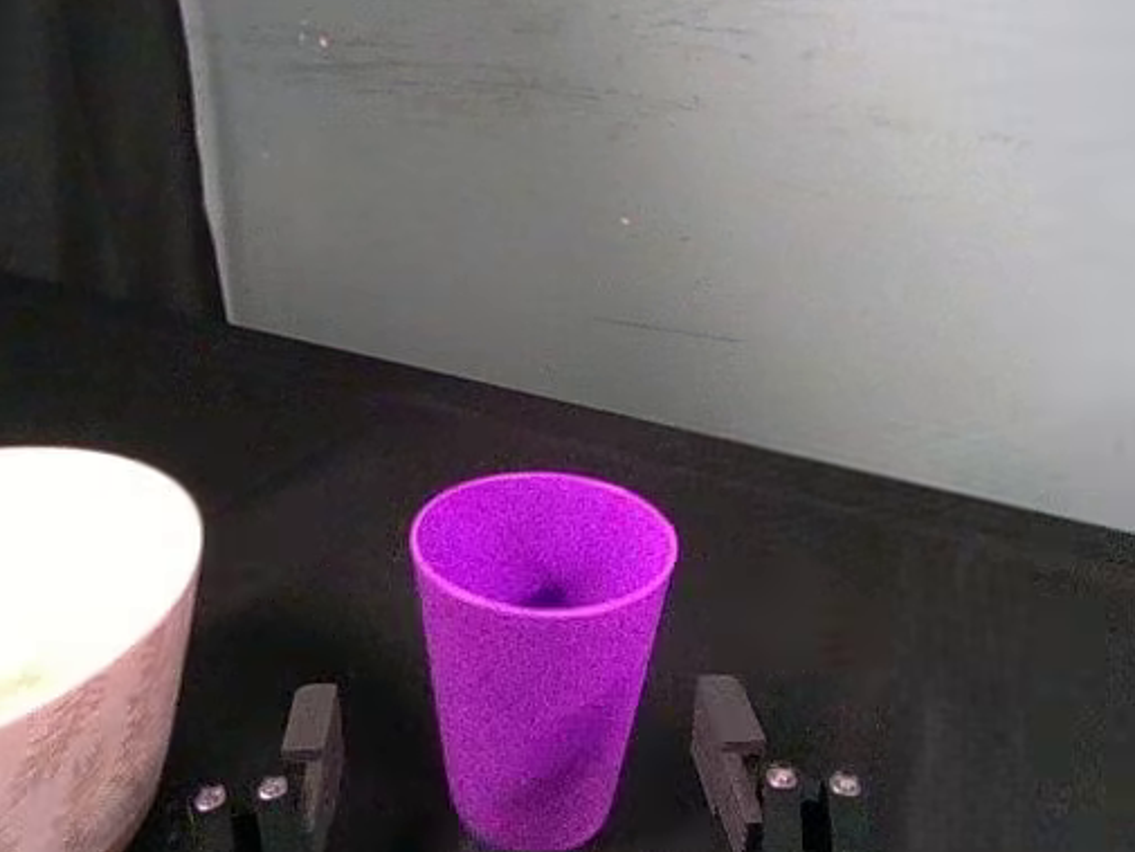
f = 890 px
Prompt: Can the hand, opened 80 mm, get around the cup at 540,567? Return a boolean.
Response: True

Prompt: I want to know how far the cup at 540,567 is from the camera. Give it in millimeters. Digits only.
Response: 249

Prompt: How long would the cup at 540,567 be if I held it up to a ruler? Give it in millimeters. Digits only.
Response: 96

